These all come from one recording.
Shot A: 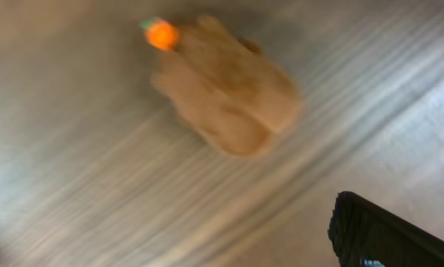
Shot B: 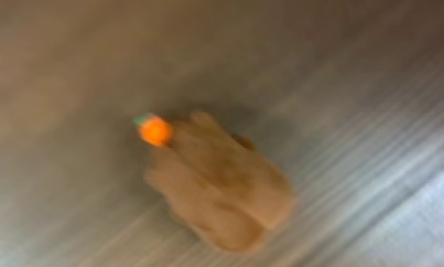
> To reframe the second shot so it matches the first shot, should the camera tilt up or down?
Down
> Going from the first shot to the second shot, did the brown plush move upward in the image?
No
